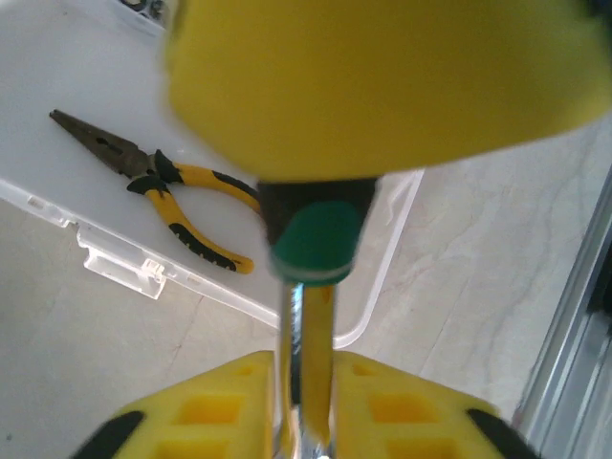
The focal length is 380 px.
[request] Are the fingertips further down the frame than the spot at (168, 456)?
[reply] No.
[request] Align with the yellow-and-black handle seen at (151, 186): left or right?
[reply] Left, that's it.
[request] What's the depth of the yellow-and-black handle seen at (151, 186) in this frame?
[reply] 10 inches.
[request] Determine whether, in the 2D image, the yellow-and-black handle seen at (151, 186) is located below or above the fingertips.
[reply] The yellow-and-black handle seen at (151, 186) appears above the fingertips in the 2D image.
